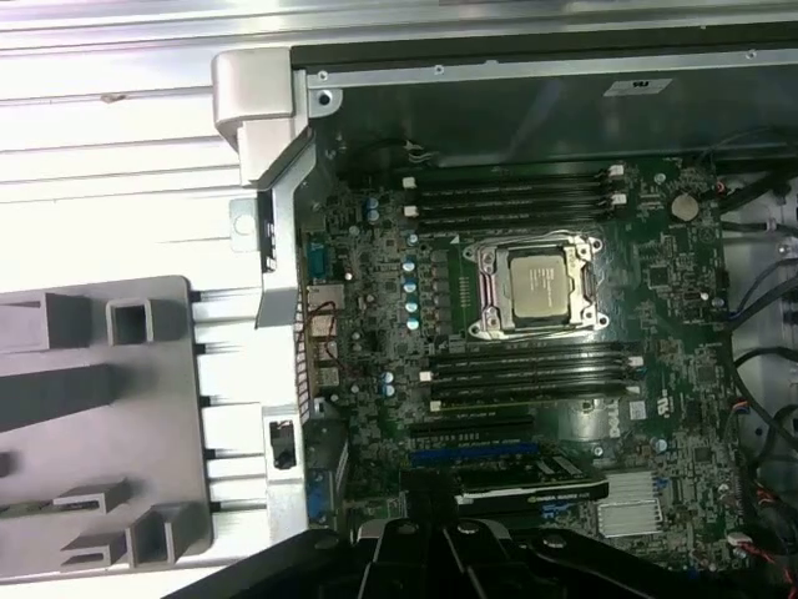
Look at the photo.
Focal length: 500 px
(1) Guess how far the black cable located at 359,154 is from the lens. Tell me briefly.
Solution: 318 mm.
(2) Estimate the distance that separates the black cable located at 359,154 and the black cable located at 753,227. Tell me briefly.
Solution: I get 307 mm.
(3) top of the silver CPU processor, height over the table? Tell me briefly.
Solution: Its top is 18 mm up.
